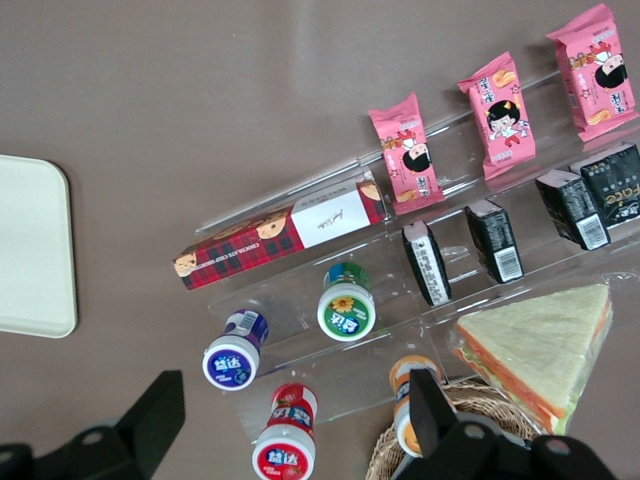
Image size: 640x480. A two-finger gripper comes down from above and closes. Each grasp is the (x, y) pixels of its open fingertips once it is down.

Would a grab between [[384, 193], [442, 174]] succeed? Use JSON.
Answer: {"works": false, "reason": "blocked"}

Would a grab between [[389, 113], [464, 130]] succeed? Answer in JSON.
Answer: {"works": false, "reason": "finger_hits_object"}

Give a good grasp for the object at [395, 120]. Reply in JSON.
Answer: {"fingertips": [[361, 137], [434, 133]]}

